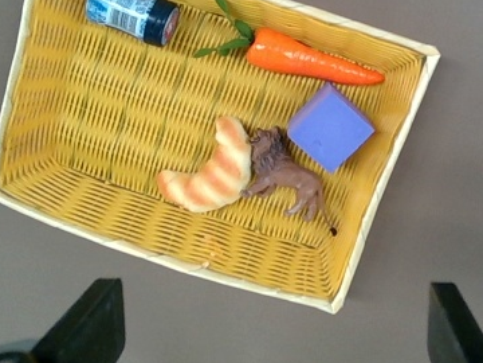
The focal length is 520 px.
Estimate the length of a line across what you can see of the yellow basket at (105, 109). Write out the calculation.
Physical size ≈ 36.4 cm
Edge pixels: (13, 65), (385, 183)
Size in the image = √((385 - 13)² + (183 - 65)²) = 390 px
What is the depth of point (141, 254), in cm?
49.4
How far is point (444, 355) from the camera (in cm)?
12.9
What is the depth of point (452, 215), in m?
0.58
